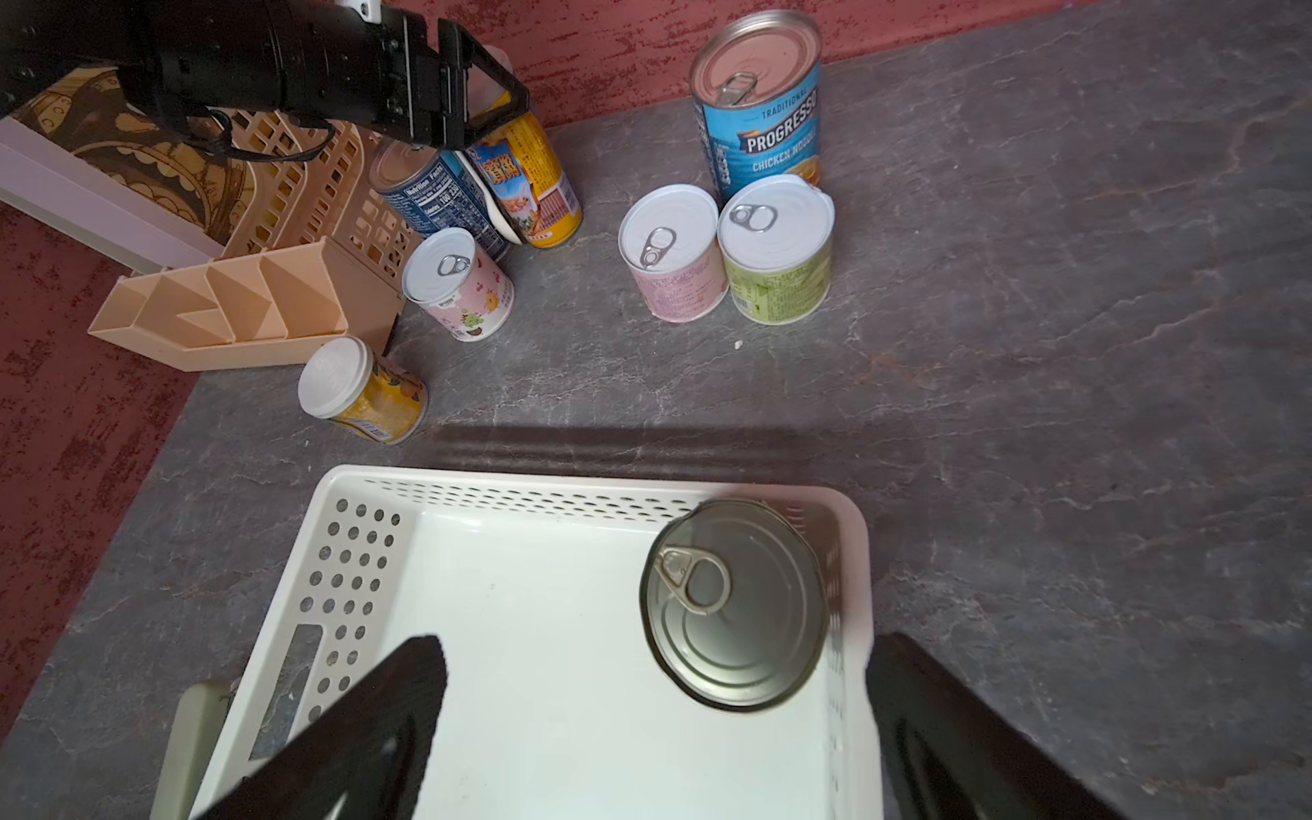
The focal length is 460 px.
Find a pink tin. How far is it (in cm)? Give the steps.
Location: (667, 229)
Opposite edges: (625, 260), (717, 248)
Apparent span = sqrt((717 - 625)^2 + (260 - 248)^2) = 93 px
Real span: about 6.6 cm
Depth = focal length * real span / apparent span = 460 * 6.6 / 93 = 32.6 cm
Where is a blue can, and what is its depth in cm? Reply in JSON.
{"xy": [421, 180], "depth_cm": 38.1}
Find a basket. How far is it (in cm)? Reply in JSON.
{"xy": [494, 562], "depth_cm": 34.0}
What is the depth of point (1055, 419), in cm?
26.6
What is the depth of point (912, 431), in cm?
28.7
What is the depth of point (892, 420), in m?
0.29
